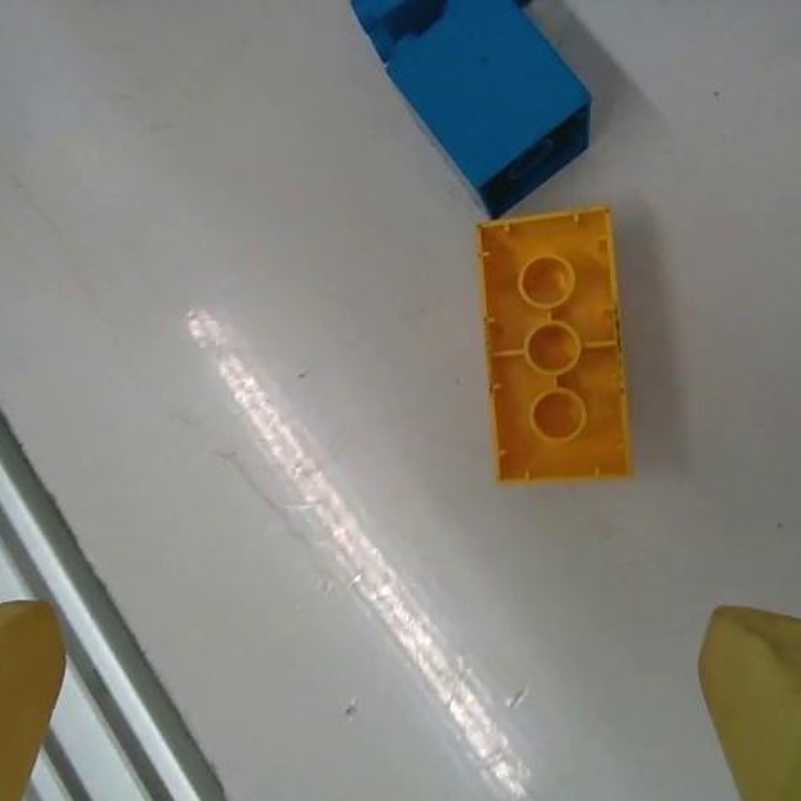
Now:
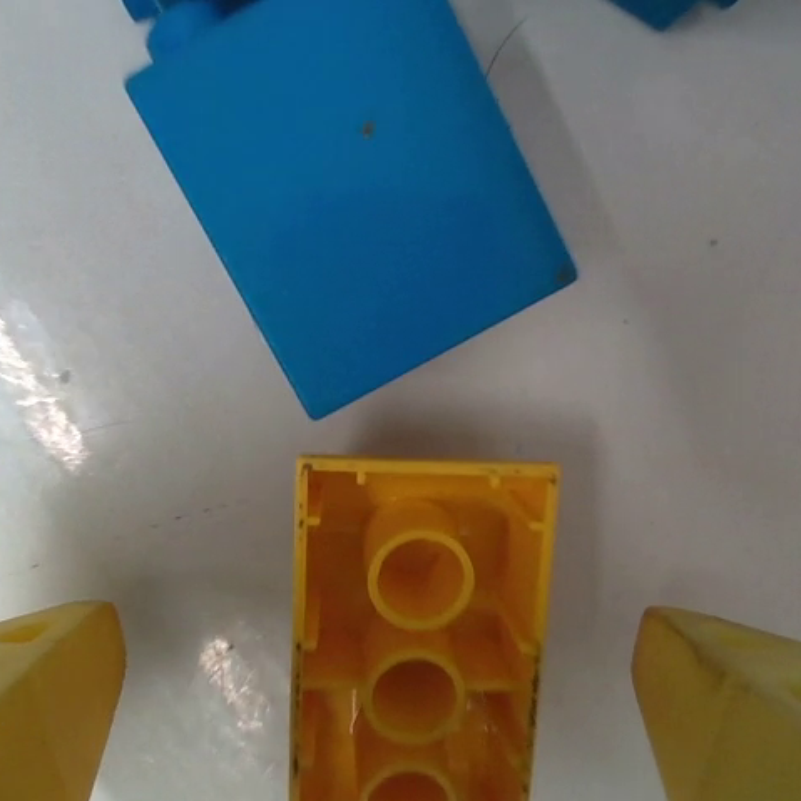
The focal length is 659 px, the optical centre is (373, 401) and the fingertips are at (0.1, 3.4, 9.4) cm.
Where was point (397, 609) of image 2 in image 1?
[535, 299]
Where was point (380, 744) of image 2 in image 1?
[537, 378]
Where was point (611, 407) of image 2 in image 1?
[661, 199]
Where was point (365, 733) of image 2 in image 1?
[527, 372]
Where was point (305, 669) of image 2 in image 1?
[490, 336]
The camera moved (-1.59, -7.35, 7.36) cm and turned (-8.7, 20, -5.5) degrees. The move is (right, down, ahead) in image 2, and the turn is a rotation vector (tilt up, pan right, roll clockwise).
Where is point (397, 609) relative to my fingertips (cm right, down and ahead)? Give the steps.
Match in image 1: (535, 299)
Lens distortion: small
With the camera's turn undone = (535, 299) rotated by (8.7, -20, 5.5) degrees = (317, 202)
Disparity in y = 202 - 609 = -407 px
Pixels from centre = 202 - 401 = -199 px
Depth = (focal length * move down - pixels from centre * move ahead) / disparity = (659 * (-7.35) - (-199) * 7.36) / (-407) = (-4843.65 - (-1464.64)) / (-407) = -3379.01 / (-407) = 8.3 cm
Right of the camera = (x - centre x) * depth / focal length = (397 - 373) * 8.3 / 659 = 0.3 cm
Down from the camera = (y - centre y) * depth / focal length = (609 - 401) * 8.3 / 659 = 2.6 cm
From the fingertips = (right, down, depth) - fingertips = (0.3, 2.6, 8.3) - (0.1, 3.4, 9.4) = (0.2, -0.8, -1.1) cm
Would closing now pinch that exact spot? maybe
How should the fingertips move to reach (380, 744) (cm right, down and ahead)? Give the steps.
Match in image 1: (537, 378)
Lens distortion: small
With the camera's turn undone = (537, 378) rotated by (8.7, -20, 5.5) degrees = (310, 282)
Disparity in y = 282 - 744 = -462 px
Pixels from centre = 282 - 401 = -119 px
Depth = (focal length * move down - pixels from centre * move ahead) / disparity = (659 * (-7.35) - (-119) * 7.36) / (-462) = (-4843.65 - (-875.84)) / (-462) = -3967.81 / (-462) = 8.6 cm
Right of the camera = (x - centre x) * depth / focal length = (380 - 373) * 8.6 / 659 = 0.1 cm
Down from the camera = (y - centre y) * depth / focal length = (744 - 401) * 8.6 / 659 = 4.5 cm
From the fingertips = (right, down, depth) - fingertips = (0.1, 4.5, 8.6) - (0.1, 3.4, 9.4) = (0.0, 1.1, -0.8) cm
Would closing now pinch that exact spot? yes
